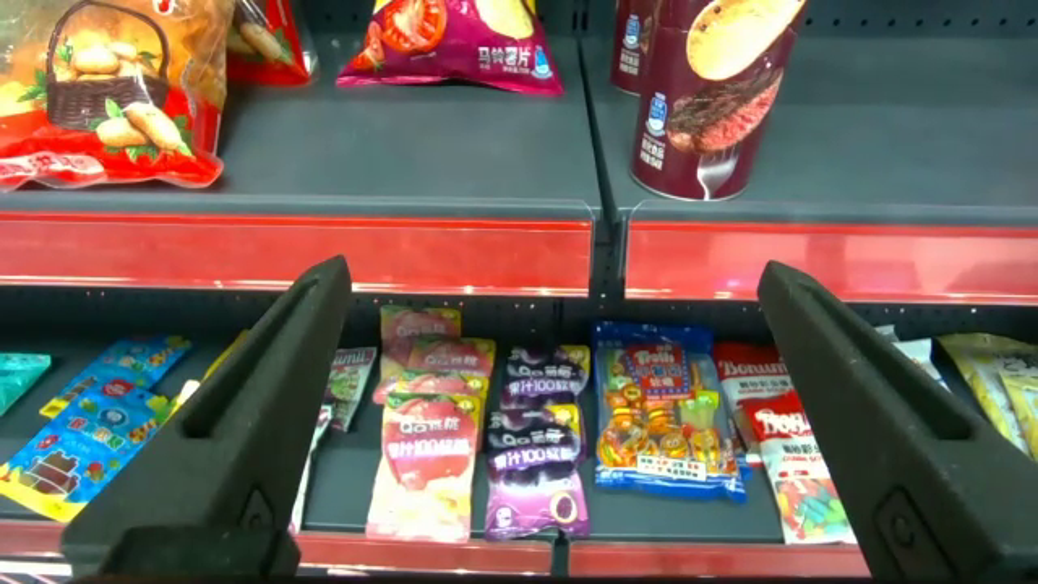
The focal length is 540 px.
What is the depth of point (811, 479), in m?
0.575
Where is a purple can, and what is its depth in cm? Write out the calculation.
Pixel: (714, 98)
Edges: (641, 74), (771, 106)
Span in pixels = √((771 - 641)² + (106 - 74)²) = 134 px
True span ≈ 6.5 cm
Depth = focal length · true span / span in pixels = 540 · 6.5 / 134 = 26.2 cm
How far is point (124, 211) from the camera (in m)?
0.287
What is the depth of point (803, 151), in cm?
32.5
